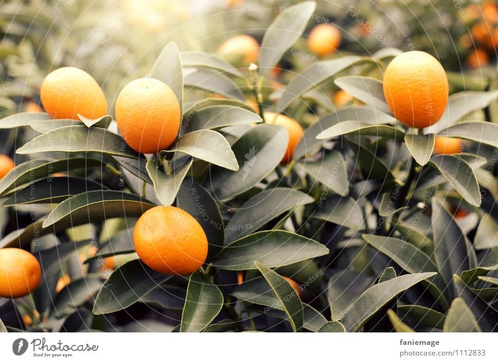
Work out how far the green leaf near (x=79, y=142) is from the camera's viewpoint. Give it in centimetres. 34.9 centimetres
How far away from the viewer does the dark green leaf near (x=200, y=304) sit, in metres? 0.356 metres
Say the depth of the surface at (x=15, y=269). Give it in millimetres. 382 millimetres
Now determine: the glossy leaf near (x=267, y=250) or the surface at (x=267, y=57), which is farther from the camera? the surface at (x=267, y=57)
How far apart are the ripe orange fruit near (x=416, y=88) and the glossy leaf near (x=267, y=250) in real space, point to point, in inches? 4.4 inches
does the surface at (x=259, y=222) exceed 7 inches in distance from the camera yep
